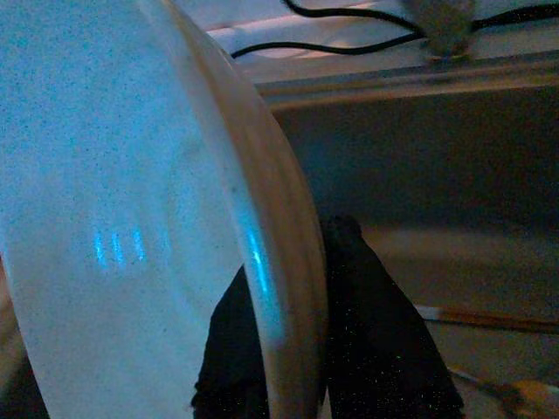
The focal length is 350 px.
<question>What's the spatial distance between point (389, 314) and point (214, 257)?
A. 12.7 centimetres B. 8.9 centimetres</question>
<answer>B</answer>
<question>What distance separates point (321, 55) from the camera?
A. 68.4 centimetres B. 274.0 centimetres C. 136.8 centimetres D. 34.1 centimetres</question>
<answer>D</answer>
<question>Depth reading at point (214, 257)?
A. 8.1 centimetres B. 4.7 centimetres C. 13.9 centimetres</question>
<answer>C</answer>
<question>depth check: point (54, 318) vs point (389, 314), which is farther
A. point (54, 318) B. point (389, 314)</question>
<answer>A</answer>
<question>Who is nearer to the camera, point (77, 163) or point (320, 358)?
A. point (320, 358) B. point (77, 163)</question>
<answer>A</answer>
<question>what is distance of point (23, 170) to the camera
A. 15.4 centimetres B. 8.4 centimetres</question>
<answer>A</answer>
<question>distance point (77, 163) and point (320, 358)
A. 2.3 centimetres B. 13.8 centimetres C. 7.6 centimetres D. 4.2 centimetres</question>
<answer>B</answer>
<question>Please estimate how far point (23, 170) lies from point (321, 55).
A. 50.9 centimetres B. 14.9 centimetres C. 27.6 centimetres</question>
<answer>C</answer>
